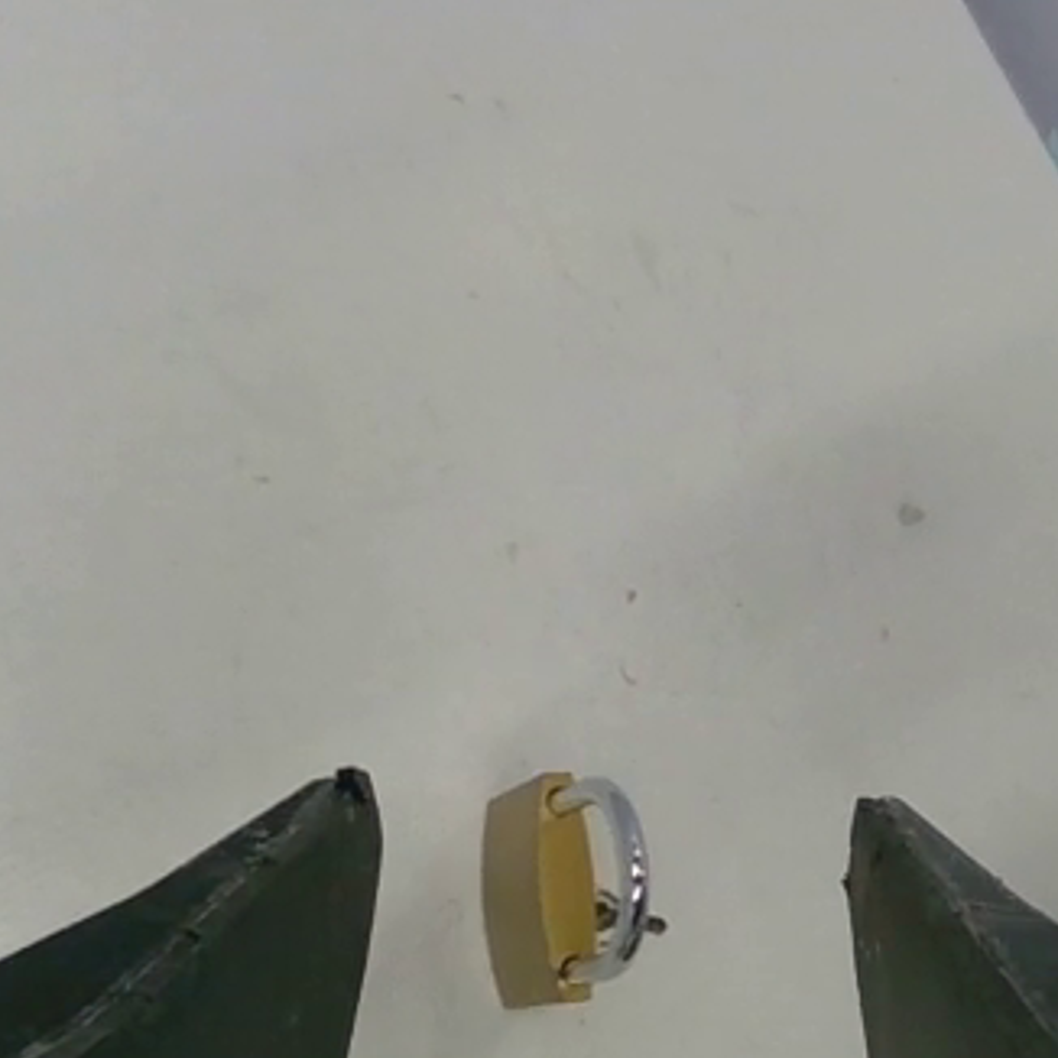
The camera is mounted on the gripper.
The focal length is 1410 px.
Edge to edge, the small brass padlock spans 5.2 cm.
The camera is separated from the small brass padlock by 41.3 cm.
